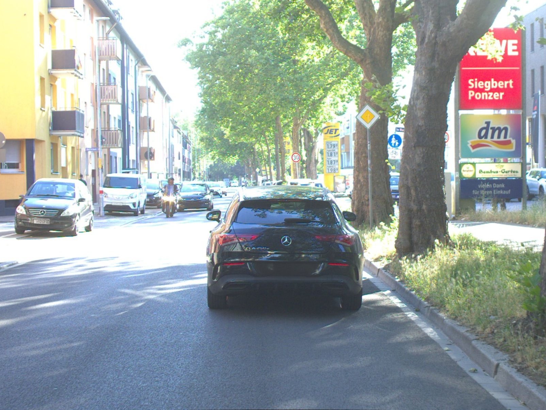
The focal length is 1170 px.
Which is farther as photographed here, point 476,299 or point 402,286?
point 402,286

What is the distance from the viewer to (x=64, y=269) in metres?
20.4

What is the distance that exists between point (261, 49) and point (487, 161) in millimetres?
30960

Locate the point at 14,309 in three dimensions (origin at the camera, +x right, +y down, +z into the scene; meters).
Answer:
(-3.08, 1.24, 13.99)

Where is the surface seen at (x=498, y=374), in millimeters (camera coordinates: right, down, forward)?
(1749, 1309, 9061)

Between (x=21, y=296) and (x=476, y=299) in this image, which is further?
(x=21, y=296)

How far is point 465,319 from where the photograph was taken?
38.6 feet

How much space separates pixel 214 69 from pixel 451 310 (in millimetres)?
57993

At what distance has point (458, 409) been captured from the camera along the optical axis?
790cm

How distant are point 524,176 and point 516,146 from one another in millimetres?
995

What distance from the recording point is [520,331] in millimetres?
9604

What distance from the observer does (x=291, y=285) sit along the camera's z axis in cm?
1226

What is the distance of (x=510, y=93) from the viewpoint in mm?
37042

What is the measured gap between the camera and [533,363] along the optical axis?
8831 mm

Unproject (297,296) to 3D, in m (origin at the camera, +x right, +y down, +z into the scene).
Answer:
(0.27, 0.99, 12.75)

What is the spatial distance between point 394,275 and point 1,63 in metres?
36.2

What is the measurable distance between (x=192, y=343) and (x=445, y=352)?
234 cm

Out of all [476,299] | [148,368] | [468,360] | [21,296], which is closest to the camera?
[148,368]

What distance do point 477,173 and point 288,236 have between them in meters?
25.6

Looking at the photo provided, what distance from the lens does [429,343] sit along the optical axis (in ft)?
36.1

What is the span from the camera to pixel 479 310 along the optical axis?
11.6 meters

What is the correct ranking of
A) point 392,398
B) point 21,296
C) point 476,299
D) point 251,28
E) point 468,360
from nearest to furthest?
point 392,398 < point 468,360 < point 476,299 < point 21,296 < point 251,28

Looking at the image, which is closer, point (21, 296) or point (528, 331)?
point (528, 331)
